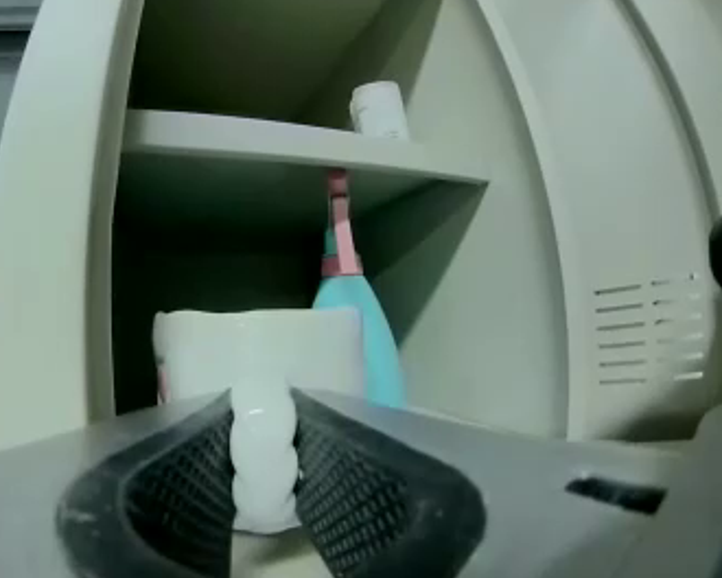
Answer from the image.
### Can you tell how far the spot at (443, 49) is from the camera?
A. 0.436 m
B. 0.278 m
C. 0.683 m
B. 0.278 m

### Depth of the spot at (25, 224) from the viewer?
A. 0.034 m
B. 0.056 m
B. 0.056 m

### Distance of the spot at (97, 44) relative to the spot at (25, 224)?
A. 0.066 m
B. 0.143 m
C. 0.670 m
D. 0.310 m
A. 0.066 m

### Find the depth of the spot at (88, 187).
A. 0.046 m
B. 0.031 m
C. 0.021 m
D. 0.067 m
D. 0.067 m

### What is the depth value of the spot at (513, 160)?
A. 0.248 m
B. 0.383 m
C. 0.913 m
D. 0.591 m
A. 0.248 m

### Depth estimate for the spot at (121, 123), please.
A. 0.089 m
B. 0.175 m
A. 0.089 m

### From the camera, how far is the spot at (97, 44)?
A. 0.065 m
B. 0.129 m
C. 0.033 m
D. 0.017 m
A. 0.065 m

